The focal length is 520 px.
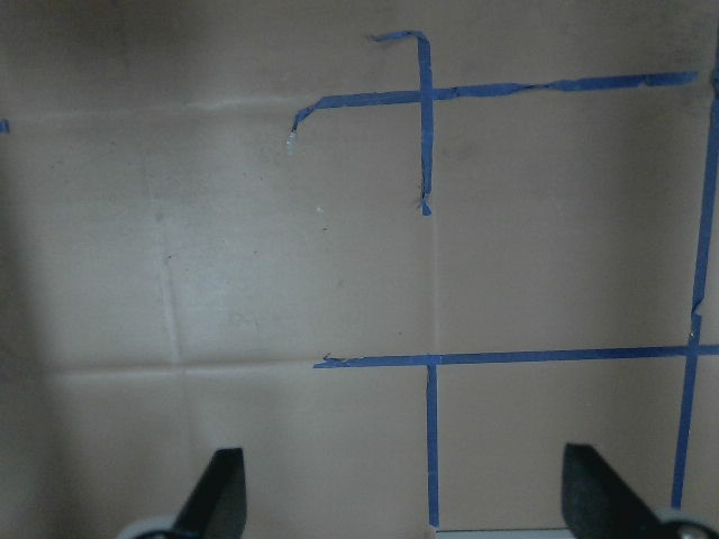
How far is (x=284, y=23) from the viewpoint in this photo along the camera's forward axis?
434 mm

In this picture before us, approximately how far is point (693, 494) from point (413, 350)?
31.9 centimetres

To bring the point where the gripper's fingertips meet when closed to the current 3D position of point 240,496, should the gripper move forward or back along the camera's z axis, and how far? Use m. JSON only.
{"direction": "back", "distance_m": 0.018}

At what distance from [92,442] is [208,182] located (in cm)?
30.3

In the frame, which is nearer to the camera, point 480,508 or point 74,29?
point 74,29

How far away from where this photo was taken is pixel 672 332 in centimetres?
47.9

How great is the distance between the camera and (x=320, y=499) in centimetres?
54.2

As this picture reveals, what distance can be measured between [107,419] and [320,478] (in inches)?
8.92

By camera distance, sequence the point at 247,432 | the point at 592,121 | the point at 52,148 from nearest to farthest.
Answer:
the point at 592,121 → the point at 52,148 → the point at 247,432

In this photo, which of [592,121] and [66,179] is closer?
[592,121]

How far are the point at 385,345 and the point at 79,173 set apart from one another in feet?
1.060

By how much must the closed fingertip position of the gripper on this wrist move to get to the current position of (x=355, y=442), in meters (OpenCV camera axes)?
(-0.018, 0.116, 0.364)

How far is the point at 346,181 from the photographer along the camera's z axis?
1.518 ft

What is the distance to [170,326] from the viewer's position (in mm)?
505

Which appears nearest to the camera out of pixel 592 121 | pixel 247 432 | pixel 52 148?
pixel 592 121

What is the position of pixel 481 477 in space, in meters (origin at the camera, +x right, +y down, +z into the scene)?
(0.120, 0.210, 0.525)

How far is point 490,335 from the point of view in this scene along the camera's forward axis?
0.489m

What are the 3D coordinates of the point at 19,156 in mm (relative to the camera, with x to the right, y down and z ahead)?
(-312, -103, 474)

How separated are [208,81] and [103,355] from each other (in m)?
0.284

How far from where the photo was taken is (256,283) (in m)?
0.490

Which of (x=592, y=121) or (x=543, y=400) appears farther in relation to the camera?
(x=543, y=400)

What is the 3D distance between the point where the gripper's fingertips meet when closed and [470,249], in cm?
33.1

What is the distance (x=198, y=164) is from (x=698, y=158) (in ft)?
1.417

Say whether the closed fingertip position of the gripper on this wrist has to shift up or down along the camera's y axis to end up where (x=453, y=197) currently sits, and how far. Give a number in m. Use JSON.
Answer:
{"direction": "up", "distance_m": 0.122}

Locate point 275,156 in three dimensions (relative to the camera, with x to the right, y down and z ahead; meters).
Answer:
(-0.076, -0.100, 0.461)

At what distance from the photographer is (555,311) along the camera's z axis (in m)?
0.480

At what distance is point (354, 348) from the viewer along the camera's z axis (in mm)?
500
